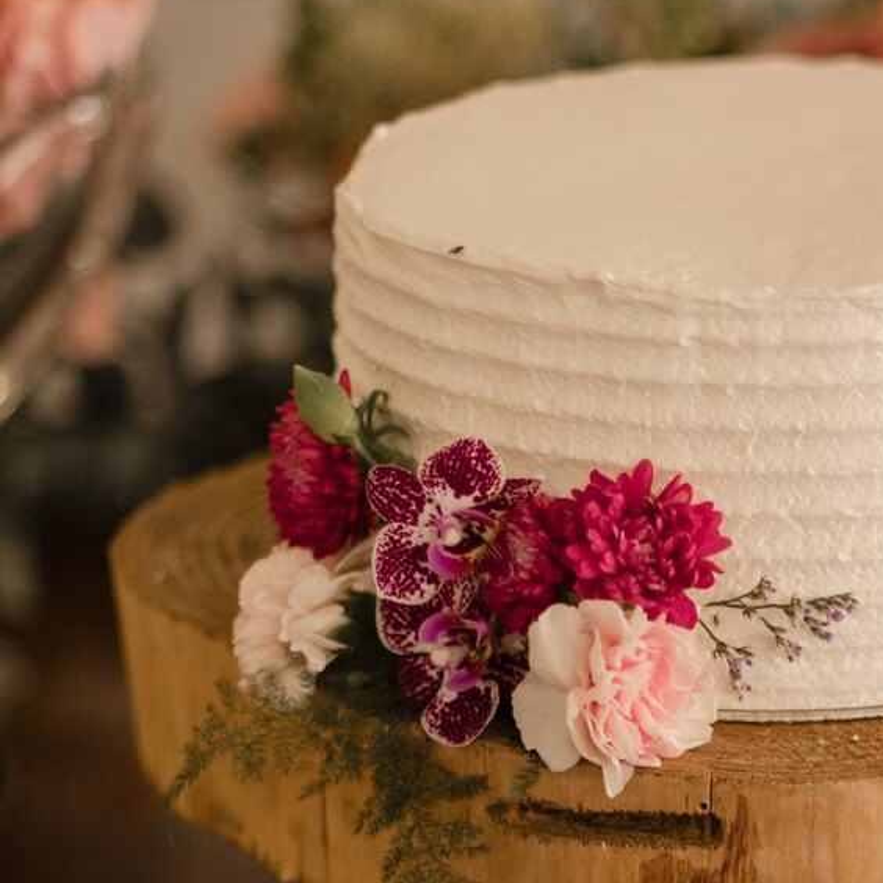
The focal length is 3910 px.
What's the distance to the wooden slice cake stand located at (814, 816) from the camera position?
0.866 meters.
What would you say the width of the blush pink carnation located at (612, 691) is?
0.043 meters.
